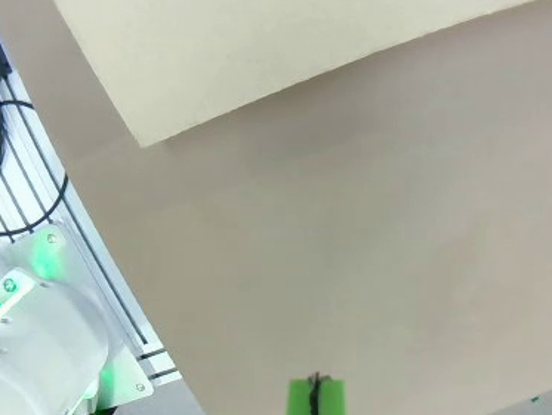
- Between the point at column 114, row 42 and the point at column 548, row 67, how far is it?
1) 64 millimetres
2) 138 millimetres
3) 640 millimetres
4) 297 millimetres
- 4) 297 millimetres
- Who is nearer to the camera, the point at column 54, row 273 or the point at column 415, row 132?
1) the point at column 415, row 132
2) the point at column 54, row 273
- 1) the point at column 415, row 132
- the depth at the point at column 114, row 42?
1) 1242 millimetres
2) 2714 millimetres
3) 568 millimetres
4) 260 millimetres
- 4) 260 millimetres
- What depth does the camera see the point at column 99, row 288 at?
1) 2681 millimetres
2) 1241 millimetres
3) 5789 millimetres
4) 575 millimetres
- 4) 575 millimetres
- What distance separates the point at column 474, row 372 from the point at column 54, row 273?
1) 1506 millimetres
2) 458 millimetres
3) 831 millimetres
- 2) 458 millimetres
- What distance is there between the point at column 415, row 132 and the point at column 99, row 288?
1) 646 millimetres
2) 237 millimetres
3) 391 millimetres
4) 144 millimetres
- 3) 391 millimetres
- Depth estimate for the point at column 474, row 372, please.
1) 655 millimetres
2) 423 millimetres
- 2) 423 millimetres
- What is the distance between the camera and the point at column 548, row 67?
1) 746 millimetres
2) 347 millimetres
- 2) 347 millimetres
